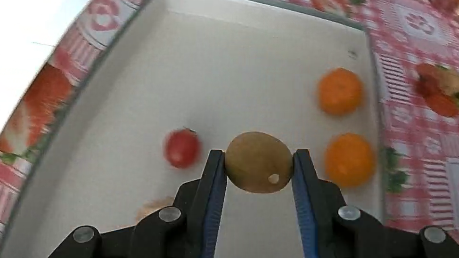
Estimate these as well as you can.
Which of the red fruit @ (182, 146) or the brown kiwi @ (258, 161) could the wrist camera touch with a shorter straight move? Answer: The brown kiwi.
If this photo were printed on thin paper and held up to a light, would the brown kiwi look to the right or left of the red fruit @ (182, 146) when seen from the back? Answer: Left.
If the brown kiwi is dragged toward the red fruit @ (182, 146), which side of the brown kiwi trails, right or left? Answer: Right.
